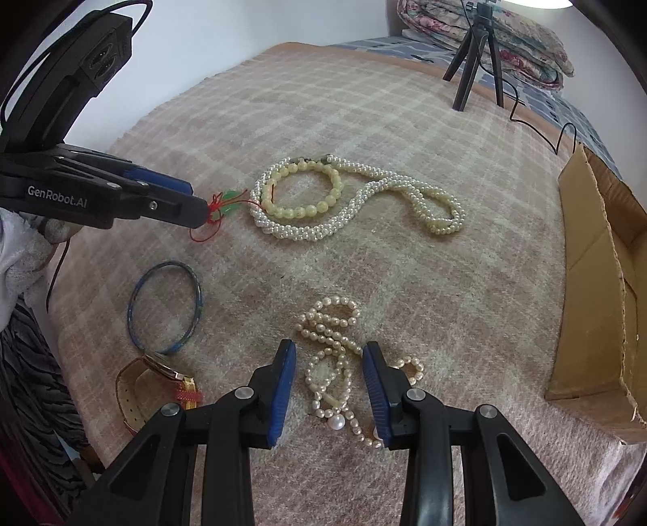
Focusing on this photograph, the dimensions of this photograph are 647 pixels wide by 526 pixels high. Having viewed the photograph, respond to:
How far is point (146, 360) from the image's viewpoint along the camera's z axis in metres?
0.108

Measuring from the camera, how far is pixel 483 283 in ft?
0.435

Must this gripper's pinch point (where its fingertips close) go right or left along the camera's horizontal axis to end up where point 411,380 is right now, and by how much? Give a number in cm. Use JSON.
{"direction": "right", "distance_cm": 4.2}

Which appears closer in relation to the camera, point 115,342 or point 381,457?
point 381,457

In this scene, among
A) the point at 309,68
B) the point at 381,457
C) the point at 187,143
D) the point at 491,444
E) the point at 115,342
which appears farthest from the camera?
the point at 309,68

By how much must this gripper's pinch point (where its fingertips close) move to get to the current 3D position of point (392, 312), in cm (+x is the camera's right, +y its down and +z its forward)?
(3.5, -2.0, 0.1)

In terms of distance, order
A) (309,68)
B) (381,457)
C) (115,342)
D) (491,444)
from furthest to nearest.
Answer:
(309,68) > (115,342) > (381,457) > (491,444)

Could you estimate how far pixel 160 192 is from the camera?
0.109m

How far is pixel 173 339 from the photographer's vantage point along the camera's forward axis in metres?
0.134

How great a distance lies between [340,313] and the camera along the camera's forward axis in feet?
0.435

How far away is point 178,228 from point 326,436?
0.179 m

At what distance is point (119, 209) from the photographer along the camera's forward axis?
0.257 feet

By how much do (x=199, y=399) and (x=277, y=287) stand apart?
0.079 m

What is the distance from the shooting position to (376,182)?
16.7 cm

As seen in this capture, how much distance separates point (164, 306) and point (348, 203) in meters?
0.145

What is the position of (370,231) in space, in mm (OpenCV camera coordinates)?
(28, -31, 153)

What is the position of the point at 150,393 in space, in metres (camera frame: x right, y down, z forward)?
(-0.111, 0.071, 0.118)

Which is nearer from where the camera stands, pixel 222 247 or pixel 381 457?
pixel 381 457

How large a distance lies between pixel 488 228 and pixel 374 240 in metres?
0.089

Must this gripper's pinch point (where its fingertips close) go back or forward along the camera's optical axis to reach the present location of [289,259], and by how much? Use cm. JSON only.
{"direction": "forward", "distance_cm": 1.9}

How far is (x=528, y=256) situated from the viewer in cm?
13.7

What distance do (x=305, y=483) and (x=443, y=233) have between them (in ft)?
0.549

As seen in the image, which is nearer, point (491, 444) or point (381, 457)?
point (491, 444)

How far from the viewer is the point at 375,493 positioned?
8.9 cm

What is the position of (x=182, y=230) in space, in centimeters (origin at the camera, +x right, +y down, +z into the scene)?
(-11.1, -4.0, 16.9)

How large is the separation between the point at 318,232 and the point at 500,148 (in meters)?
0.237

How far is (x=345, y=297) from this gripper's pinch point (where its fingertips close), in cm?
3.0
